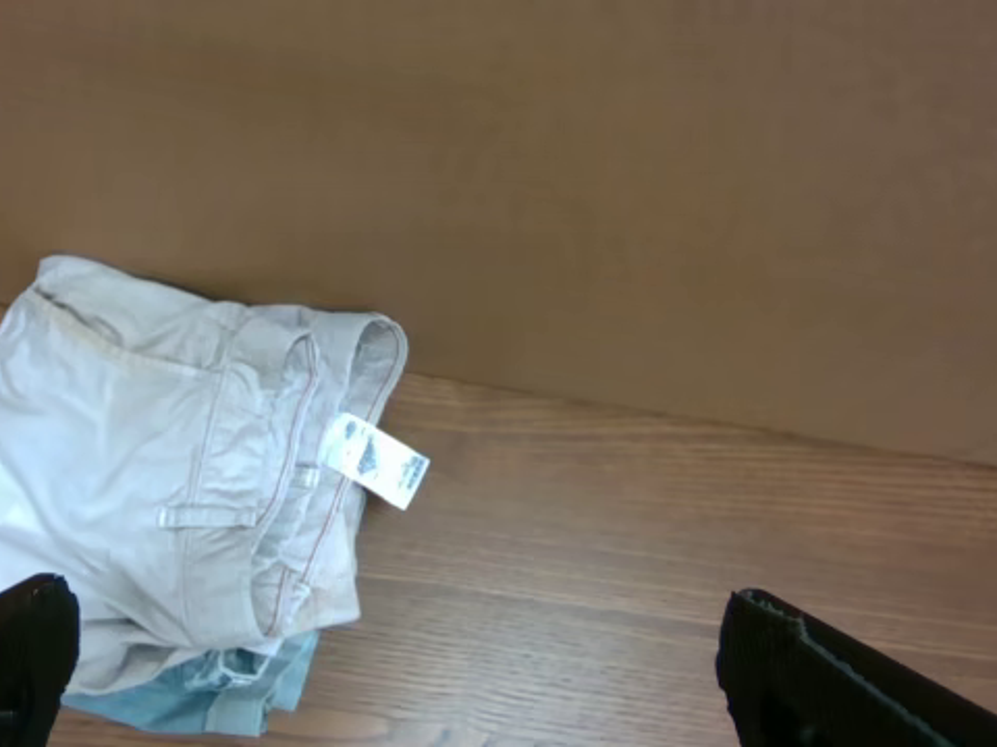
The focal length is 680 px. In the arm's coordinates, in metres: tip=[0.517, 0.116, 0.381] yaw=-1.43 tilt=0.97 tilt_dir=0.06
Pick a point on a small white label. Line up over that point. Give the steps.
Small white label: pixel (366, 455)
Where the gripper would land: (328, 717)
Offset right in the image: about 0.014 m
Offset up in the image: about 0.149 m
Image right, in the arm's axes = (cos(yaw), sin(yaw)) = (cos(-1.43), sin(-1.43)) = (0.140, -0.990)
Image up, in the arm's axes = (-sin(yaw), cos(yaw)) = (0.990, 0.140)
Move = offset right * image right + offset up * image up = 0.014 * (0.140, -0.990) + 0.149 * (0.990, 0.140) = (0.149, 0.007) m
New position = tip + move = (0.517, 0.116) + (0.149, 0.007) = (0.666, 0.123) m
Length of the move = sqrt(0.149^2 + 0.007^2) = 0.149 m
Lined up to begin with (within 0.02 m)? 0.149 >= 0.02, so no
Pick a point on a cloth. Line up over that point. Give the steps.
Cloth: pixel (125, 478)
Where the gripper would land: (328, 717)
Offset right in the image: about -0.130 m
Offset up in the image: about 0.123 m
Image right, in the arm's axes = (cos(yaw), sin(yaw)) = (cos(-1.43), sin(-1.43)) = (0.140, -0.990)
Image up, in the arm's axes = (-sin(yaw), cos(yaw)) = (0.990, 0.140)
Move = offset right * image right + offset up * image up = -0.130 * (0.140, -0.990) + 0.123 * (0.990, 0.140) = (0.104, 0.146) m
New position = tip + move = (0.517, 0.116) + (0.104, 0.146) = (0.621, 0.262) m
Length of the move = sqrt(0.104^2 + 0.146^2) = 0.179 m
Lined up to begin with (within 0.02 m)? 0.179 >= 0.02, so no
